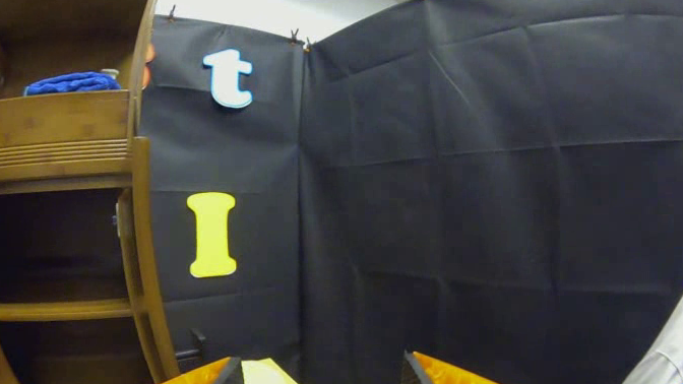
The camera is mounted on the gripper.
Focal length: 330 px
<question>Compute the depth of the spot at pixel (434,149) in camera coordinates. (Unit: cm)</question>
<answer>I'd say 90 centimeters.</answer>
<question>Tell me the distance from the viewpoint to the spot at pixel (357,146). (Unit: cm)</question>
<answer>Close to 116 centimeters.</answer>
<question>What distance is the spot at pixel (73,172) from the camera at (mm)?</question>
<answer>I'd estimate 364 millimeters.</answer>
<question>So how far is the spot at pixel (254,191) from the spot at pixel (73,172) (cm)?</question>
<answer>They're about 86 centimeters apart.</answer>
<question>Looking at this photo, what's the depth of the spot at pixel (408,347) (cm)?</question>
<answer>Its depth is about 89 centimeters.</answer>
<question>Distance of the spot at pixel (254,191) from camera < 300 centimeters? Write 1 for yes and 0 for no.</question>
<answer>1</answer>
